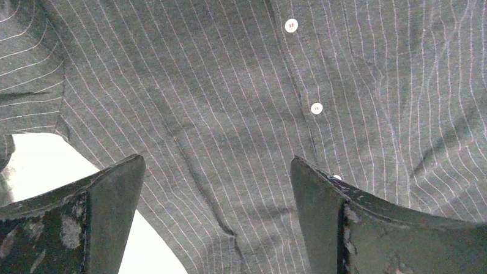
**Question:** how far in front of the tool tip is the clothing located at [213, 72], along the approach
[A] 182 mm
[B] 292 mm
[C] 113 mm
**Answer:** C

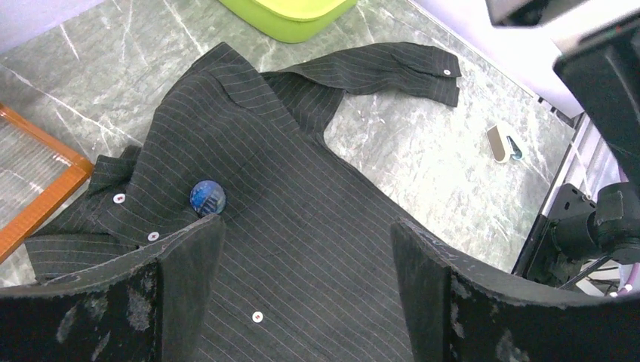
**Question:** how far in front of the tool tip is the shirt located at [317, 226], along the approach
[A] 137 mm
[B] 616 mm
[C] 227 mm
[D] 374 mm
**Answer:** A

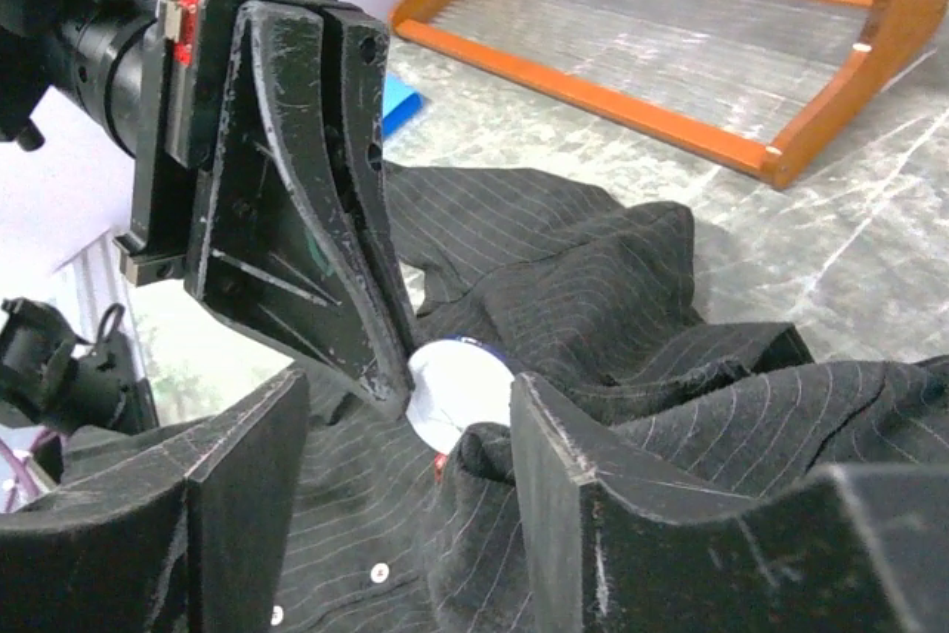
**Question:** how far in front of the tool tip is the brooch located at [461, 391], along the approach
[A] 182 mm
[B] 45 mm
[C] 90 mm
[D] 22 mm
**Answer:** D

